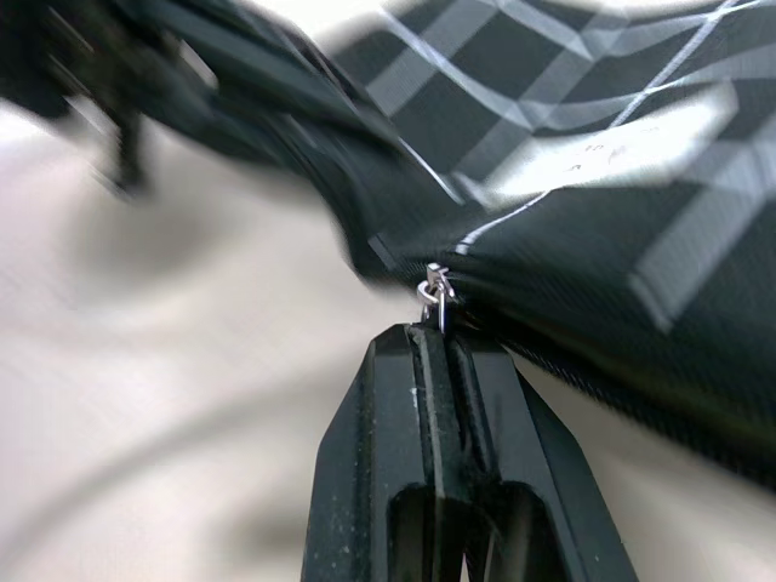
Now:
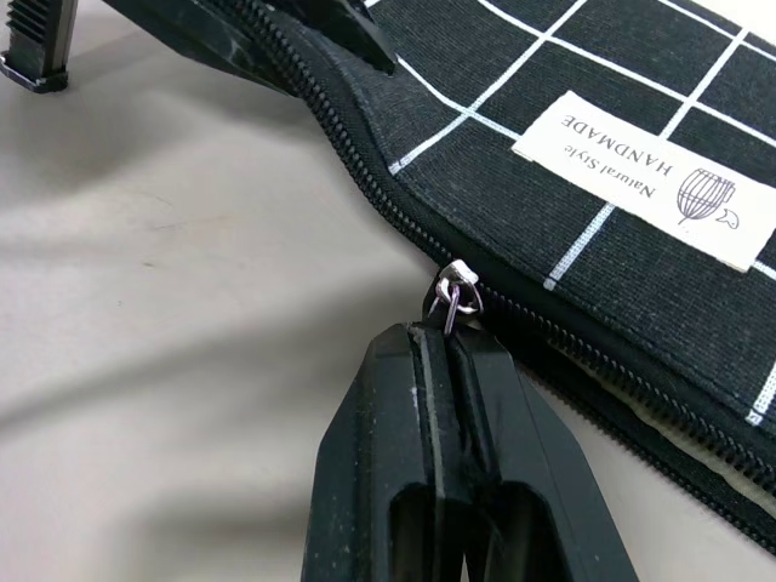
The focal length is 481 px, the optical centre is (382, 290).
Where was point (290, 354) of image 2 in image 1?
hidden
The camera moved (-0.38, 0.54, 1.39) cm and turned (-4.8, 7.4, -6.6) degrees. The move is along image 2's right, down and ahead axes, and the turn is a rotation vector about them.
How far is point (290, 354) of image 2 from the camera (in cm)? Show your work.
Same point in image 1: hidden, so can't triangulate
Depth ≈ 10.6 cm
